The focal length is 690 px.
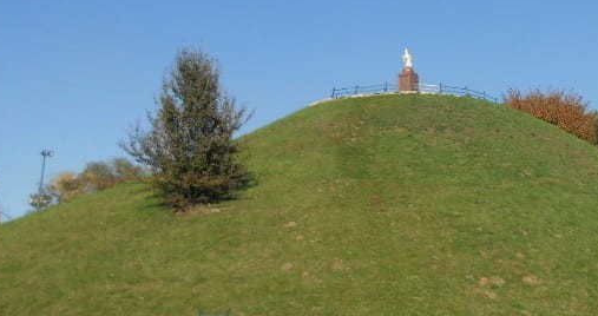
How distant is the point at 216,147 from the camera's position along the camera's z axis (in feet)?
126

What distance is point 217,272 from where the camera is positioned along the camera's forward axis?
1219 inches

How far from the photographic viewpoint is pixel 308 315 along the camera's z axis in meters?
27.2

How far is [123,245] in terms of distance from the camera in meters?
34.8

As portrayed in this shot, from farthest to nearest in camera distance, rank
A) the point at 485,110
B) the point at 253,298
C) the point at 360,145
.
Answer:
the point at 485,110 → the point at 360,145 → the point at 253,298

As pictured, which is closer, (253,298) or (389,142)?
(253,298)

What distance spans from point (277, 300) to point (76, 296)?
329 inches

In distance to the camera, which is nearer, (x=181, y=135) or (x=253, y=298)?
(x=253, y=298)

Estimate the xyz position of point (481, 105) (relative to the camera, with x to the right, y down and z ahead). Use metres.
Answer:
(14.71, -4.21, 54.36)

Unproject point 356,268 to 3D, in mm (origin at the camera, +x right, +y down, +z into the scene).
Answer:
(2581, 4849, 30456)

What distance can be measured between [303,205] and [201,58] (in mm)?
10486

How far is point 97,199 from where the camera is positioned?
1767 inches

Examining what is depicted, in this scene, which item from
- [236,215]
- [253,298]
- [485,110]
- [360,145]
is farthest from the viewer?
[485,110]

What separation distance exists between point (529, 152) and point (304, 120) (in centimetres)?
1672

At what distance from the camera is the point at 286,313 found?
90.0 feet

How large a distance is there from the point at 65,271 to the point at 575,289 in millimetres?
22469

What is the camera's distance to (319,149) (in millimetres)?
45118

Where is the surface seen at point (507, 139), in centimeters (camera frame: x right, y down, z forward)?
(1460, -126, 4710)

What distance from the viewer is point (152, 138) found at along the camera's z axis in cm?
3874

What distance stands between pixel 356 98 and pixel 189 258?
2700 centimetres

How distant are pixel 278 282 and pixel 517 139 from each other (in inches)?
976

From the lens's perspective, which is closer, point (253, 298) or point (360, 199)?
point (253, 298)

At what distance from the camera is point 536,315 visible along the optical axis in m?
26.8
